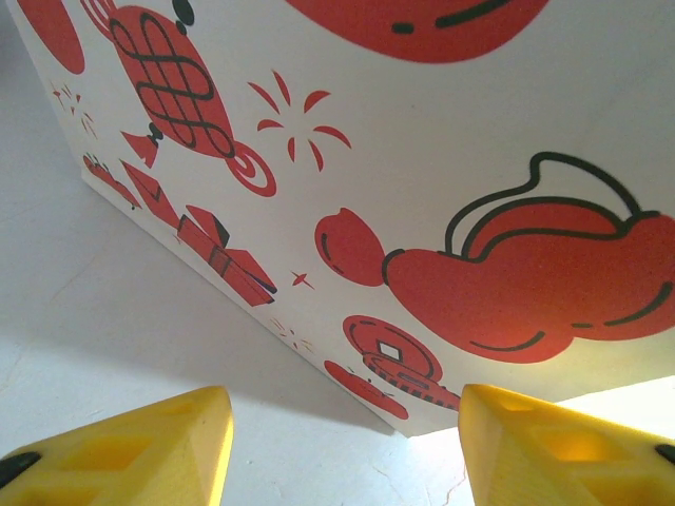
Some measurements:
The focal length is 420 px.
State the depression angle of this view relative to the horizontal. 58 degrees
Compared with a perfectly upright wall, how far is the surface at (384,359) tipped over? 2 degrees
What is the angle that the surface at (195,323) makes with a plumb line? 90 degrees
